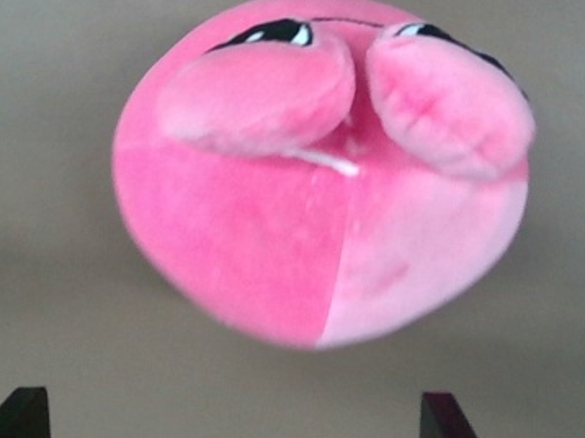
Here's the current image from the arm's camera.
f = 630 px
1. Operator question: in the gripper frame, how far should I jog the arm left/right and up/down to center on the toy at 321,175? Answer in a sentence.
The in-plane displacement from the gripper axis to the toy at 321,175 amounts to 2.5 centimeters right and 5.3 centimeters up.
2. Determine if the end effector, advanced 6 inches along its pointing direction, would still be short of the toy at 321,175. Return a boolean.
false
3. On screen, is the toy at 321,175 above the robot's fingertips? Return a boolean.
True.
